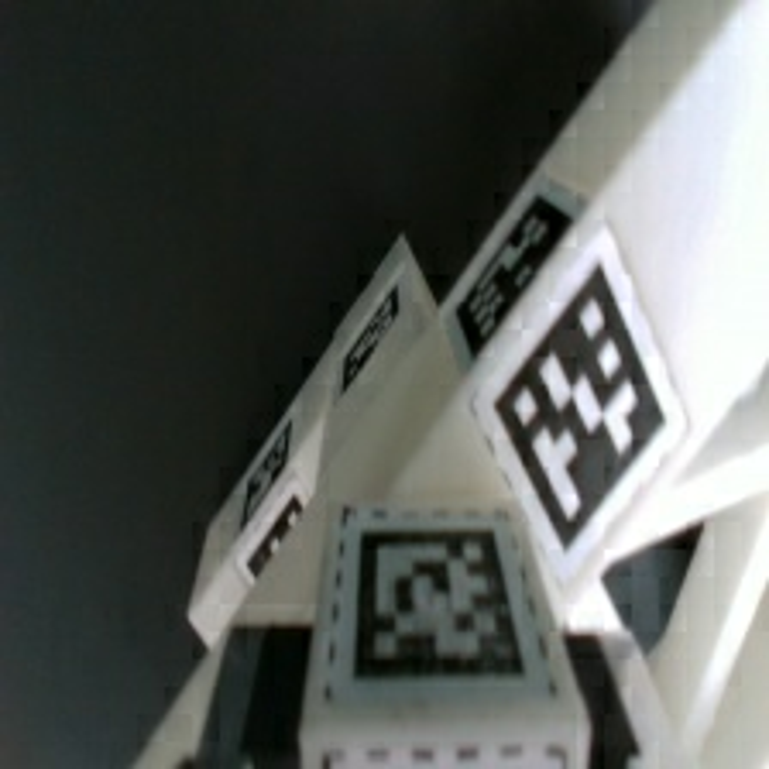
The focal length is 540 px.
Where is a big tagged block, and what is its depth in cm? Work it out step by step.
Pixel: (437, 643)
Opposite edges: (314, 638), (561, 638)
Span in pixels = 561 − 314 = 247 px
True span ≈ 2.9 cm
Distance from the camera = focal length × true span / span in pixels = 540 × 2.9 / 247 = 6.3 cm
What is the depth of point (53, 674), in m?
0.205
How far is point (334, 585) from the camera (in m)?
0.071
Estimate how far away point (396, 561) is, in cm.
7.5
